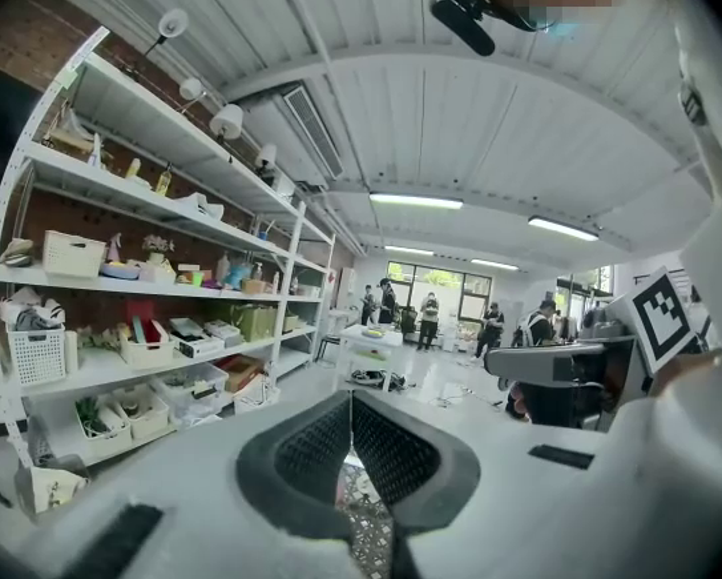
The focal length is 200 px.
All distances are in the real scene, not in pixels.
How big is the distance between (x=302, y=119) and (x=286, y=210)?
34.68 inches

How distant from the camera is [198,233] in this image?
1345 millimetres

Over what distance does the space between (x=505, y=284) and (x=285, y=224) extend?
6.496 metres

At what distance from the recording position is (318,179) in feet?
7.917

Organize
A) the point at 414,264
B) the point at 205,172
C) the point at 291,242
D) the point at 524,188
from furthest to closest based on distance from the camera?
1. the point at 414,264
2. the point at 524,188
3. the point at 291,242
4. the point at 205,172

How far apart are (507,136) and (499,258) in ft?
12.317

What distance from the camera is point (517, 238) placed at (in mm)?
3604

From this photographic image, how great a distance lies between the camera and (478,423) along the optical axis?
1825 mm

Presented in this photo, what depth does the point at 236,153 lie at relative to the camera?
1.560 meters

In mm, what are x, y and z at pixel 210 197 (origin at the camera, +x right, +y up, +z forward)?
(-1328, 832, 1427)

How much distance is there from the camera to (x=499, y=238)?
12.813 feet

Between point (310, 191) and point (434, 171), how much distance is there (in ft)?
5.973

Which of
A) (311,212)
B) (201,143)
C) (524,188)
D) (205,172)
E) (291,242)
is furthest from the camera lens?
(311,212)

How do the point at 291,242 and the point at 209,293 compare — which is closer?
the point at 209,293

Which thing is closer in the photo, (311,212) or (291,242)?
(291,242)

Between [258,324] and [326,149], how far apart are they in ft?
6.338

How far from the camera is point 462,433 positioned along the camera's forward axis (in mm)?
1635

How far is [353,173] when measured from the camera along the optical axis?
8.961ft

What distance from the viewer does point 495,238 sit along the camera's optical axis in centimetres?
394.2

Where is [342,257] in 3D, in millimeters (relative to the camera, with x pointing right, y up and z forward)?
(-534, 927, 5722)

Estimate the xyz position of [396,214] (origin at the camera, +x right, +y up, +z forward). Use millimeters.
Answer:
(740, 1519, 3934)

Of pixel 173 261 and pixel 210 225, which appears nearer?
pixel 210 225

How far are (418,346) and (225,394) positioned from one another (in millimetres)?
4961
